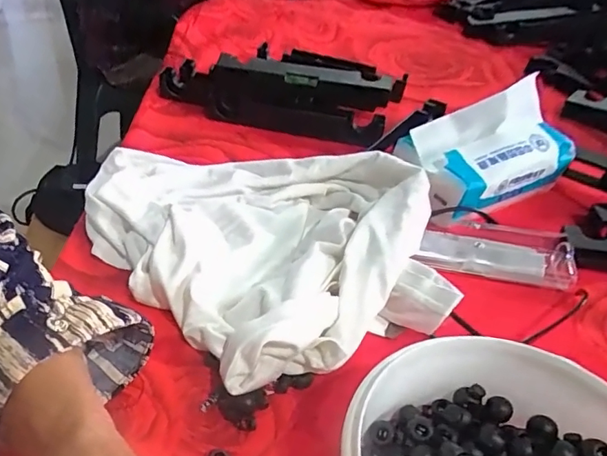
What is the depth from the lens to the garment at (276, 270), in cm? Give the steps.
Edges: (84, 221), (428, 221)
Physical size parallel to the image plane ~ 29.0 cm
Size in the image = 428 - 84 = 344 px
Focal length ~ 490 px
Distance from the camera = focal length * physical size / size in the image = 490 * 29.0 / 344 = 41.3 cm
